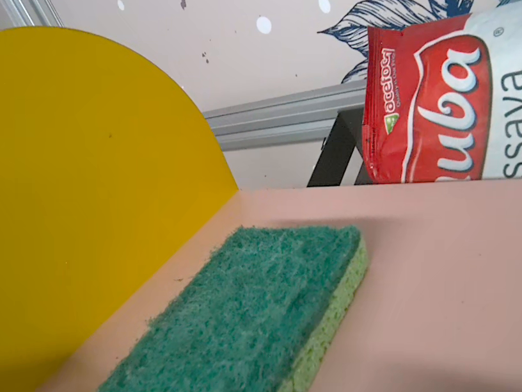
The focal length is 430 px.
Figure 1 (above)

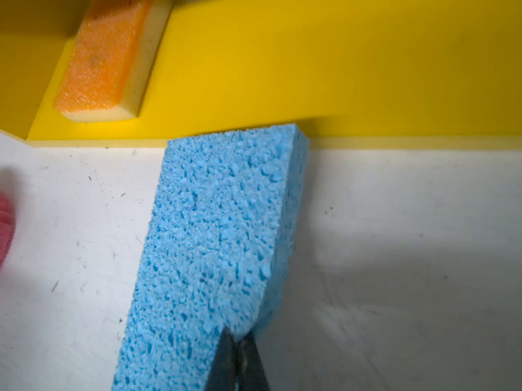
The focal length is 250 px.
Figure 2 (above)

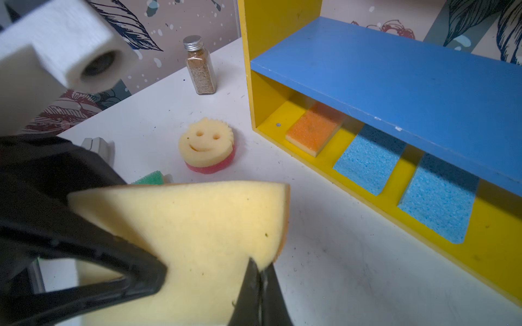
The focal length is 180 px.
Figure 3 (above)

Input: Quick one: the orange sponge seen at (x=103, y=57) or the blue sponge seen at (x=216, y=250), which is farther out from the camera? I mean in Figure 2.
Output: orange sponge
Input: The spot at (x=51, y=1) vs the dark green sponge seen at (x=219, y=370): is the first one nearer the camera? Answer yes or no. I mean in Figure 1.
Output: no
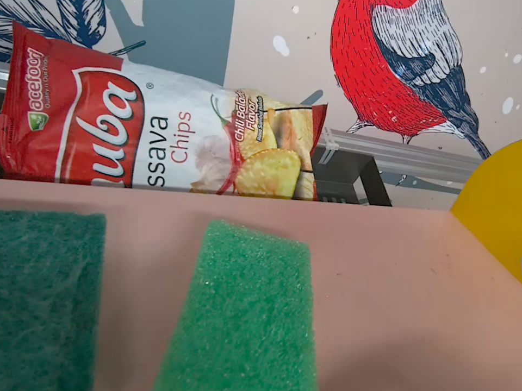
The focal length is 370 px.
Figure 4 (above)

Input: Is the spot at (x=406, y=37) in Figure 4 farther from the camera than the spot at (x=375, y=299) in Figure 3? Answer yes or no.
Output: yes
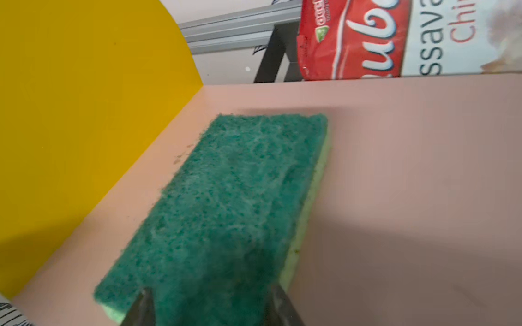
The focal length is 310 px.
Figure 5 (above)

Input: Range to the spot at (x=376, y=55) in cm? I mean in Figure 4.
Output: 45.5
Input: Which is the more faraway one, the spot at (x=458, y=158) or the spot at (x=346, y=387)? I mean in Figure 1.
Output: spot at (x=458, y=158)
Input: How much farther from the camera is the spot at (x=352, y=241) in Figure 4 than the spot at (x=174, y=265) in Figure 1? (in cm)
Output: 4.5
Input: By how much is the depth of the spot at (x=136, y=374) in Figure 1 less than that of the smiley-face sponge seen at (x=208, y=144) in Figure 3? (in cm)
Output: 17.9
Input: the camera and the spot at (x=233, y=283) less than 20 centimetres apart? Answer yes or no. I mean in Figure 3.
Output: yes
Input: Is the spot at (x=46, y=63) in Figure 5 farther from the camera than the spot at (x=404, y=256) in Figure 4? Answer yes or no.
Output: no
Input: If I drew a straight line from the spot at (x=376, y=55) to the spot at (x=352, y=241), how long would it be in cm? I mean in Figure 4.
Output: 26.5
